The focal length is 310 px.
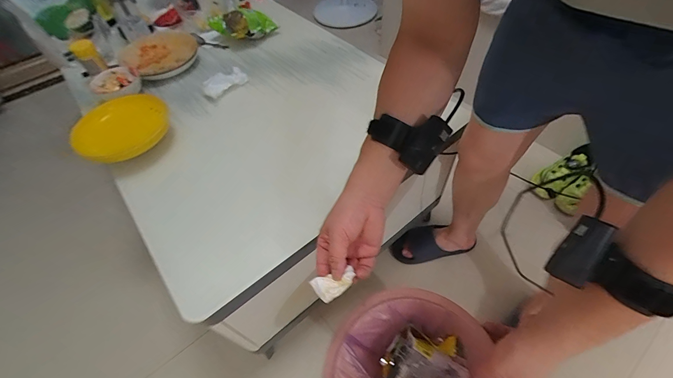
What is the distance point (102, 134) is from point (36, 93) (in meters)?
0.650

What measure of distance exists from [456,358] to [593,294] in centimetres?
34.0

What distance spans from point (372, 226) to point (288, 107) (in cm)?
49.6

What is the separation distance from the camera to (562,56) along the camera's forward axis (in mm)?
410

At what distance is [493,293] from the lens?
0.856 metres

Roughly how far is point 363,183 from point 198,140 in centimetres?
49.0

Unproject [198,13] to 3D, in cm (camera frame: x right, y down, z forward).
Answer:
(-39.9, -50.7, 89.1)

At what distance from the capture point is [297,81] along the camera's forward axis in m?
0.816

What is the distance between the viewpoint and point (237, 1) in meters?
0.884

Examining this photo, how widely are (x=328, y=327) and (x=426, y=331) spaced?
408 mm

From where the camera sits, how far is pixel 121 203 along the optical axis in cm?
107.4

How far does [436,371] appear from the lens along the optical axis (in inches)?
21.20

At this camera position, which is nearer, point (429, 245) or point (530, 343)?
point (530, 343)

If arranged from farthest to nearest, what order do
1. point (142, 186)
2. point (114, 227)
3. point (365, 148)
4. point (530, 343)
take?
point (114, 227), point (142, 186), point (365, 148), point (530, 343)

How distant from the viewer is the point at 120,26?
0.796m

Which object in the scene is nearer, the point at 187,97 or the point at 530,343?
the point at 530,343

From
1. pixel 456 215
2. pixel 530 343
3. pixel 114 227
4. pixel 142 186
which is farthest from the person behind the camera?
pixel 114 227

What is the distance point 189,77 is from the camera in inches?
30.98

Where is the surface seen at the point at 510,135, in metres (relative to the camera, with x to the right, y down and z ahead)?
(0.306, -0.094, 0.545)

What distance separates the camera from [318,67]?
0.839m

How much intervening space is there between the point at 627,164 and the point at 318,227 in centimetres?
54.3

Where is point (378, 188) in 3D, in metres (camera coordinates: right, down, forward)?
(0.055, 0.000, 0.408)

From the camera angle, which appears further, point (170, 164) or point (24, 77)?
point (24, 77)
